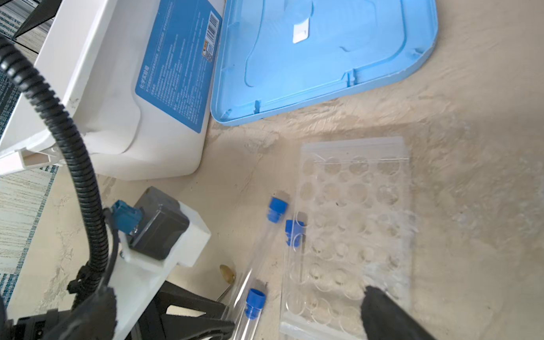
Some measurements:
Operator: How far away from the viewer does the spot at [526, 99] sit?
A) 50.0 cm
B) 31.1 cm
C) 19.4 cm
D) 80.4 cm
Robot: C
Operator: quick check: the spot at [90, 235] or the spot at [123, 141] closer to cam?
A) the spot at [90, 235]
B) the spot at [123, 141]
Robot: A
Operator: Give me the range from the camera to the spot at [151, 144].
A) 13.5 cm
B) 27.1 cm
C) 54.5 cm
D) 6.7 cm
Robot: B
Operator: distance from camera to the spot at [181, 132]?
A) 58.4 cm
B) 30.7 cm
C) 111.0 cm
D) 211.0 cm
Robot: B
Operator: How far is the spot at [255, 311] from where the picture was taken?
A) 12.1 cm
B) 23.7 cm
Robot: B
